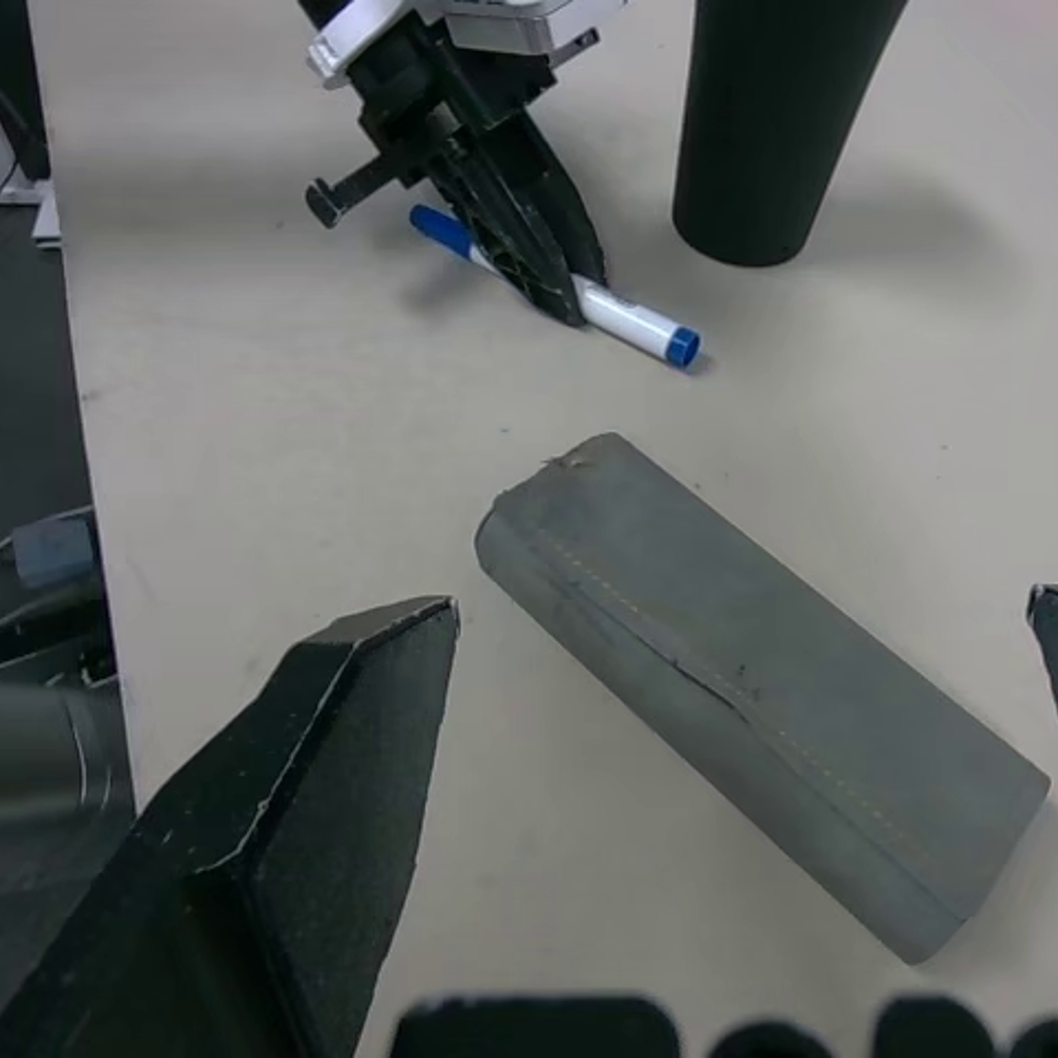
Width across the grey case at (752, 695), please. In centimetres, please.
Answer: About 6 cm
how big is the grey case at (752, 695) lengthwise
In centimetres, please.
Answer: About 15 cm
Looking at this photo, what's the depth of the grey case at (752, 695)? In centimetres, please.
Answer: About 21 cm
